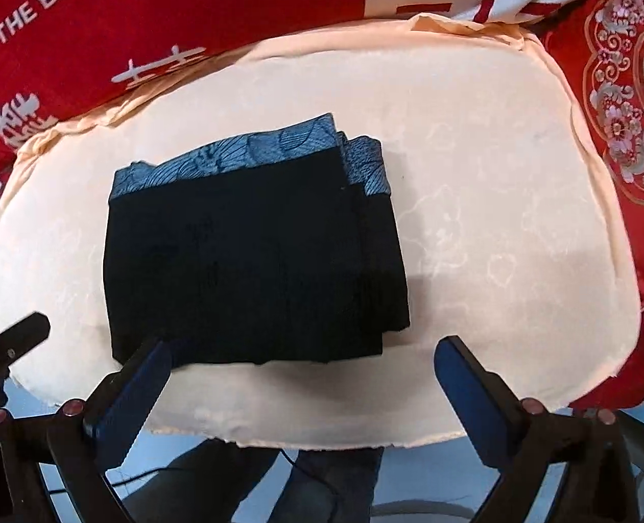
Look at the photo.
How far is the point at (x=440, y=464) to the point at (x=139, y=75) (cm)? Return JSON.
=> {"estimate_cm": 112.0}
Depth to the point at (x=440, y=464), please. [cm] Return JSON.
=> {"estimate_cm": 73.2}
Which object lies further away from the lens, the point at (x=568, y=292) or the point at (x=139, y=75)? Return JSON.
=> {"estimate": "point at (x=139, y=75)"}
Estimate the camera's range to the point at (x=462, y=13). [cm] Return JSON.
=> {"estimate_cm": 29.6}
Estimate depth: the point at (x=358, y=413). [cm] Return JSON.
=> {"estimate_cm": 29.3}
